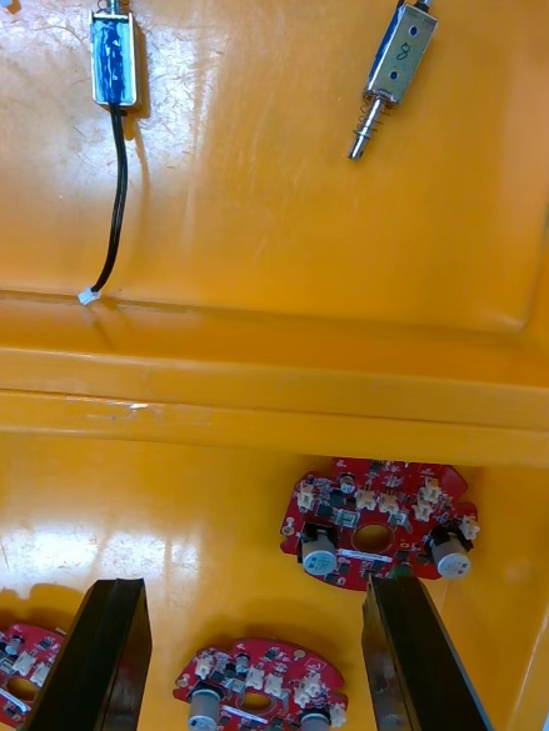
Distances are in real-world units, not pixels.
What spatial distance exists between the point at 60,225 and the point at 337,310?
0.123 meters

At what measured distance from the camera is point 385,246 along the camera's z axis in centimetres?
21.1

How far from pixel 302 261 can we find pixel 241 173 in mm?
44

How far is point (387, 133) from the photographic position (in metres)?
0.198

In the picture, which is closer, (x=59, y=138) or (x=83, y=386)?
(x=83, y=386)

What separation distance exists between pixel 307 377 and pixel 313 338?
36mm

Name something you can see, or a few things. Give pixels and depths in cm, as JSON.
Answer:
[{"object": "round red circuit board", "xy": [253, 696], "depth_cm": 27.2}]

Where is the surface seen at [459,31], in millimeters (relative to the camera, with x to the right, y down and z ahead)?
(72, -129, 189)

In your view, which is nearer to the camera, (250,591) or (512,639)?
(512,639)

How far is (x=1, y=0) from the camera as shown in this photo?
0.565 feet

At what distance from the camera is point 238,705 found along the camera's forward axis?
10.73 inches

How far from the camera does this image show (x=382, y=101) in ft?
0.606

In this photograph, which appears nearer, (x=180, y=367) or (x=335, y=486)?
(x=180, y=367)

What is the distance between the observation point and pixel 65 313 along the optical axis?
19.0 centimetres

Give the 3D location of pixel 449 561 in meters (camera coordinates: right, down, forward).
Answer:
(0.081, 0.091, 0.230)

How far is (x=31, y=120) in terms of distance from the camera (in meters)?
0.189

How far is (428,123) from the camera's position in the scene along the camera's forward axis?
19.8cm

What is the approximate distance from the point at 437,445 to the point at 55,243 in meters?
0.171
